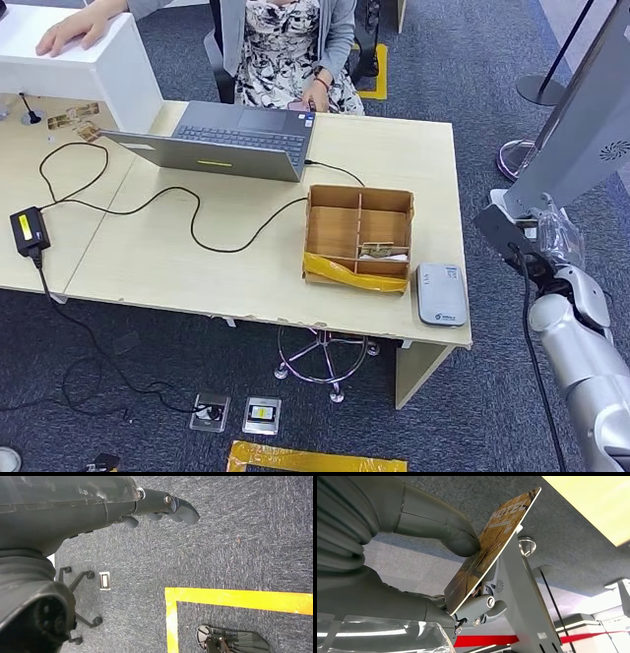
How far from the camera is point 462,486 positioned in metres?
1.01

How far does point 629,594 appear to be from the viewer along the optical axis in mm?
2731
